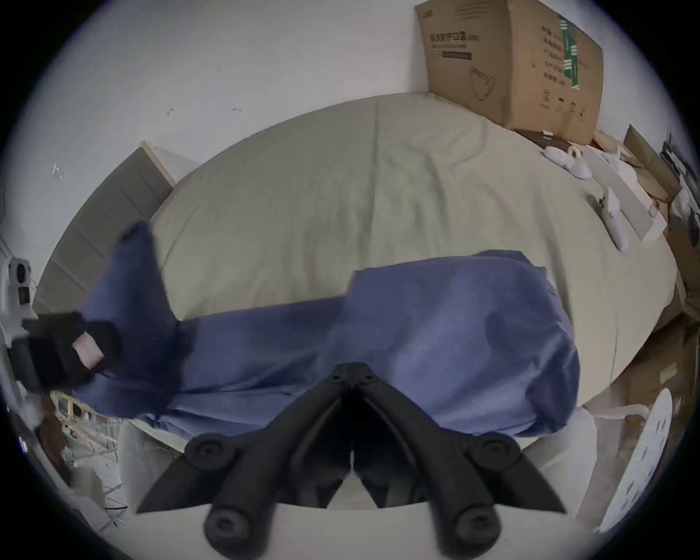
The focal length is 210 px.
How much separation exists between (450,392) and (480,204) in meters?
0.241

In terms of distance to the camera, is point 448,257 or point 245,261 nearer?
point 448,257

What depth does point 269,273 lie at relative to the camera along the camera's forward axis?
0.253 meters

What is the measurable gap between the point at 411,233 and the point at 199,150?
1.247 metres

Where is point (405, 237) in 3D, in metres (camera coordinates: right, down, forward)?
(0.065, -0.050, 0.232)

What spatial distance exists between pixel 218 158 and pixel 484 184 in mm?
1058

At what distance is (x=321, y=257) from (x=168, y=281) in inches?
13.62

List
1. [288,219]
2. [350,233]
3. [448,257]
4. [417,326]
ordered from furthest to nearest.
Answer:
[288,219], [350,233], [448,257], [417,326]

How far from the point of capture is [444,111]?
0.460 meters

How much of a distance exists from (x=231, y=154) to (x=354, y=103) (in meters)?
0.568

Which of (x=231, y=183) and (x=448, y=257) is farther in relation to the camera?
(x=231, y=183)

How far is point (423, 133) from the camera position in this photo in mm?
379

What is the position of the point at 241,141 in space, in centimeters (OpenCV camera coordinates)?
(-53.8, -68.9, 78.6)

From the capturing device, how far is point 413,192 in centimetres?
27.1

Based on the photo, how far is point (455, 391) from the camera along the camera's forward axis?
0.117 meters

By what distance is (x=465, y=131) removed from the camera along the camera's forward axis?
361mm

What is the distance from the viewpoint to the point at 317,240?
262mm

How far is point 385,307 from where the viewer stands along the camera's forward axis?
6.50 inches

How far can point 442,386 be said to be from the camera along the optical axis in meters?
0.122

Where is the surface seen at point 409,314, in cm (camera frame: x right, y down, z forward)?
(4.6, 2.6, 15.3)

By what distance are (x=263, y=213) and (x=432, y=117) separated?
0.520 m

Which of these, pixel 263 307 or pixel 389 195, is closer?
pixel 263 307

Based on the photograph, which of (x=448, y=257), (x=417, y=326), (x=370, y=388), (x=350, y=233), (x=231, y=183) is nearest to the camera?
(x=370, y=388)
